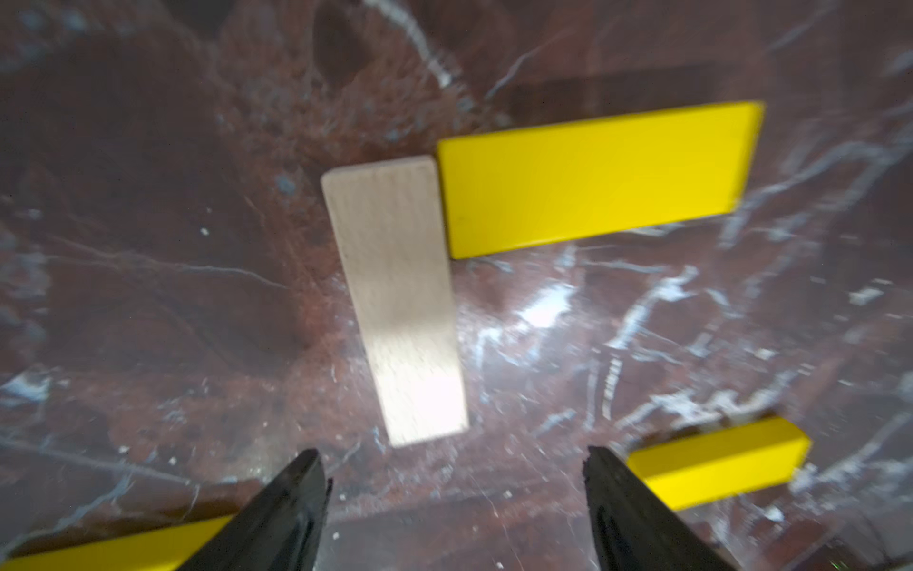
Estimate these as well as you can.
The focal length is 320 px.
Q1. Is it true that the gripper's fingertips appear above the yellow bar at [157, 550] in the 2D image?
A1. Yes

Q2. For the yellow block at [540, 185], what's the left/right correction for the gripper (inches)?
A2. Right by 0.9 inches

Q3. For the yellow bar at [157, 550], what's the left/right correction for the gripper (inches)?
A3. Left by 4.6 inches

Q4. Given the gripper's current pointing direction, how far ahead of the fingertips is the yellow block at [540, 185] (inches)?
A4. 1.1 inches

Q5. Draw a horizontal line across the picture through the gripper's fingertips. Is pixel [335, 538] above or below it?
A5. Below

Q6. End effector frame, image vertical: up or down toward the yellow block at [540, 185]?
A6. Up

